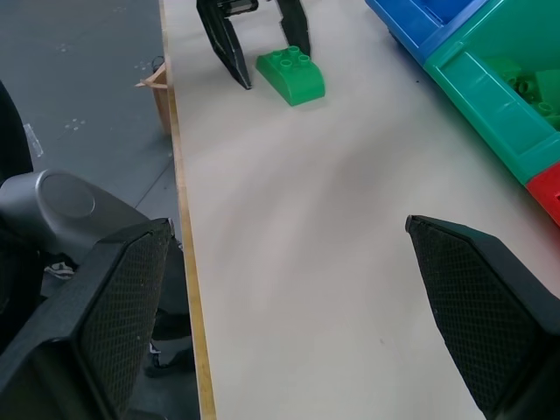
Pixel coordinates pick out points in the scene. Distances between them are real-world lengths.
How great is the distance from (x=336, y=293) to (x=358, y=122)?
5.26 inches

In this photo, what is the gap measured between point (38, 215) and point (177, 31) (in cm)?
21.7

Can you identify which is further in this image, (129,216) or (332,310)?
(129,216)

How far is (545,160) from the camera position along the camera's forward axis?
0.599ft

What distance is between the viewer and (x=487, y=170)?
8.43 inches

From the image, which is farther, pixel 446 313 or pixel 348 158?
pixel 348 158

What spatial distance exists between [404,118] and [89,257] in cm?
23.4

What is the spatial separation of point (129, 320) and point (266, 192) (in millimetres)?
145

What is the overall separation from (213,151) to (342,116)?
97mm

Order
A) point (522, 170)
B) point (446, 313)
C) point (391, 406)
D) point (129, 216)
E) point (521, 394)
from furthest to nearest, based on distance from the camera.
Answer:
point (129, 216) > point (522, 170) > point (391, 406) > point (446, 313) > point (521, 394)

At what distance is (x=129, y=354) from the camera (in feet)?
0.233

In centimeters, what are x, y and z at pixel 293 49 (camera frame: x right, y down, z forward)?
(1.4, -12.6, 27.2)

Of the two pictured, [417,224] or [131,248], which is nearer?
[131,248]

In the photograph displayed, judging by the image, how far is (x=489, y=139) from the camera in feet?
0.685

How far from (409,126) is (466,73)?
47mm

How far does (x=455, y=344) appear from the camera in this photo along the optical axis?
3.09 inches

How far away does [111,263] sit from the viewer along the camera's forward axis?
0.068 metres

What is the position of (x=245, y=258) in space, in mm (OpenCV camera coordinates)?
(-16, 26, 184)

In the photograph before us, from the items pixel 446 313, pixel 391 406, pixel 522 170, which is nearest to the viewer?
pixel 446 313

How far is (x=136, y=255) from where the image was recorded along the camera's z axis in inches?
3.01

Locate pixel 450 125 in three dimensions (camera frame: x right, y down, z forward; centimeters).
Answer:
(12.2, -5.9, 24.1)

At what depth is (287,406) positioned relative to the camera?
139 mm

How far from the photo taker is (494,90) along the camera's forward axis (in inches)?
8.20
